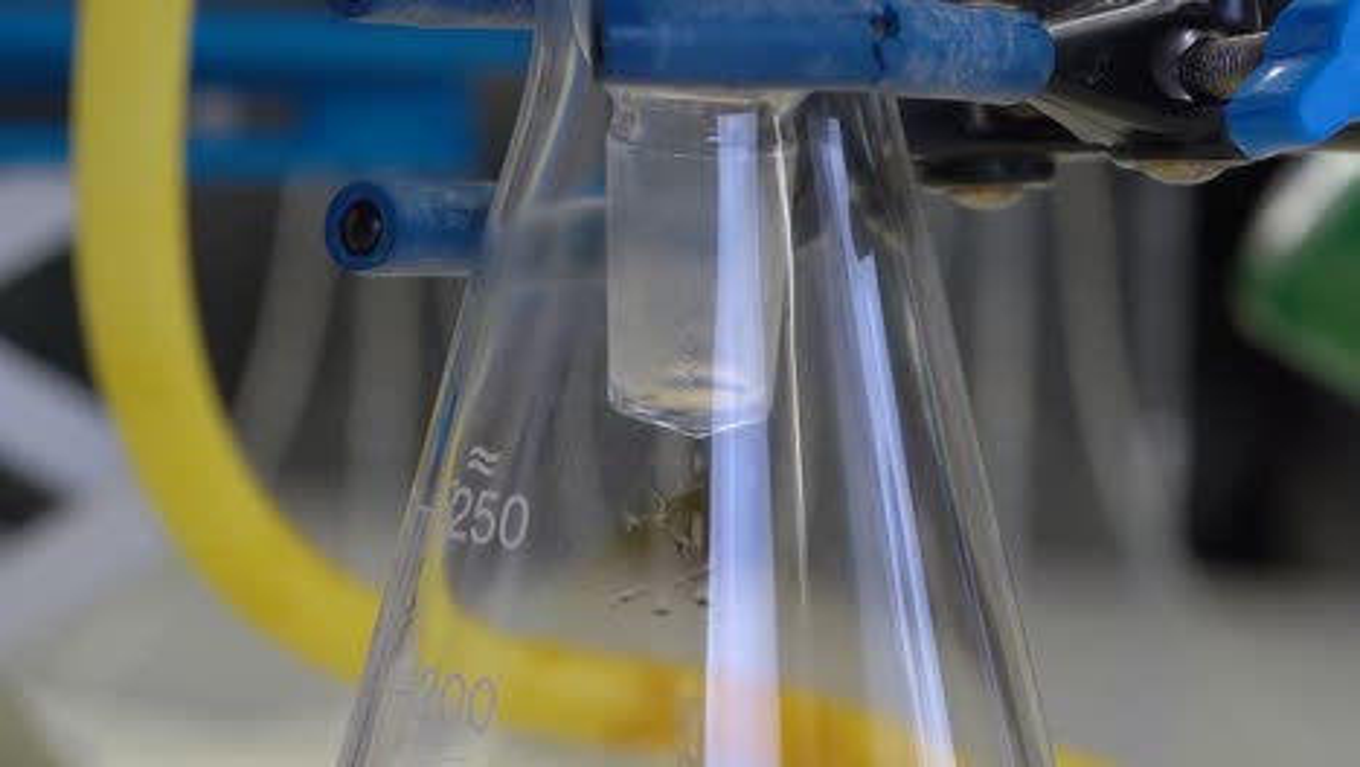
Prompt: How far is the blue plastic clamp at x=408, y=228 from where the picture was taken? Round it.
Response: 0.26 m or so.

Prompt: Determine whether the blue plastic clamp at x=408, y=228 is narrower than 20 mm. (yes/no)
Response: yes

